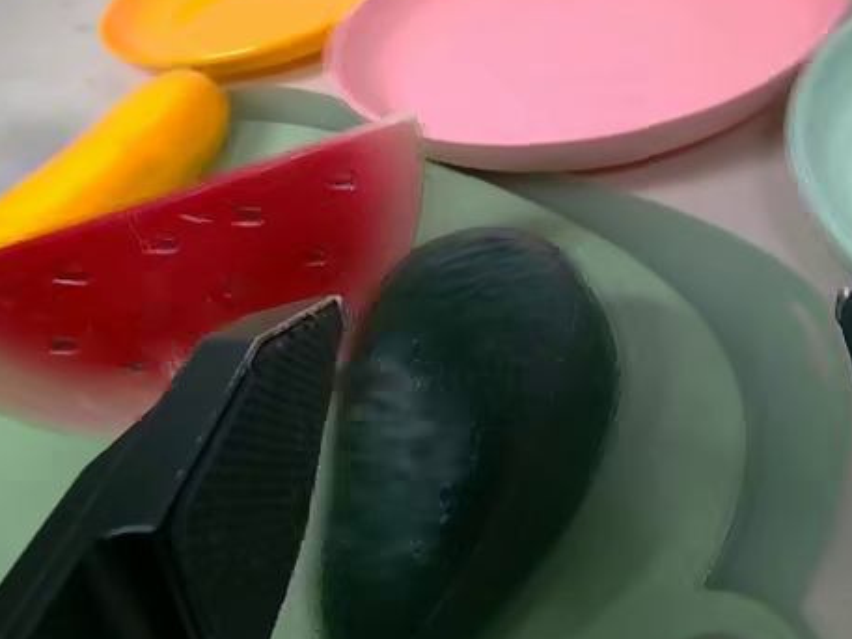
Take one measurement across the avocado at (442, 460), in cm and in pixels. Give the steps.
Actual size ≈ 5.0 cm
Endpoints: (333, 450), (591, 475)
Apparent size = √((591 − 333)² + (475 − 450)²) = 259 px
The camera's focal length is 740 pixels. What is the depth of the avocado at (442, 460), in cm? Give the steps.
Depth = focal length × actual size / apparent size = 740 × 5.0 / 259 = 14.3 cm
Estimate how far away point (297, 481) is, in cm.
8.4
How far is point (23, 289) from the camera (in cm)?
17.0
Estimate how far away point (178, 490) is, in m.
0.059
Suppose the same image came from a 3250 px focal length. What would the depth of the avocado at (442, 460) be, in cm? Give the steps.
Depth = focal length × actual size / apparent size = 3250 × 5.0 / 259 = 62.7 cm
